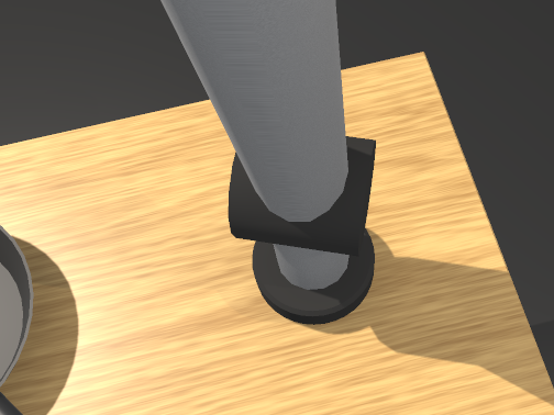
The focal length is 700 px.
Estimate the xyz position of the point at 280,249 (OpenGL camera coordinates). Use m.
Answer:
(0.003, -0.036, -0.585)

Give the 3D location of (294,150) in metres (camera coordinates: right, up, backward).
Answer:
(0.009, 0.030, -0.369)

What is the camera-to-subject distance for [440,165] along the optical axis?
0.729 metres

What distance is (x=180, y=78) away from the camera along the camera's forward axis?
1.653 m

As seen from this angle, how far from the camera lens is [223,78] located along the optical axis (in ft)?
0.972

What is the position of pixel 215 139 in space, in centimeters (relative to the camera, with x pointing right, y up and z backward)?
(-6.6, 7.4, -76.8)

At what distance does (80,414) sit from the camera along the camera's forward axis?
65.0cm

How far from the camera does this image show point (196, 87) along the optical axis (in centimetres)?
163.8

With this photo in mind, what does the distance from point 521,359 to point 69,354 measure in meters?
0.428

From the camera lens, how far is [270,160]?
38.3 centimetres

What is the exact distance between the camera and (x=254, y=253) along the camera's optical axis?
66.9cm

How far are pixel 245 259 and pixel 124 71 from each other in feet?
3.579

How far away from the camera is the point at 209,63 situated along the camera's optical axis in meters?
0.288

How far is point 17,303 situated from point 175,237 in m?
0.165

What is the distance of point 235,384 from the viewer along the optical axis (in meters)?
0.648
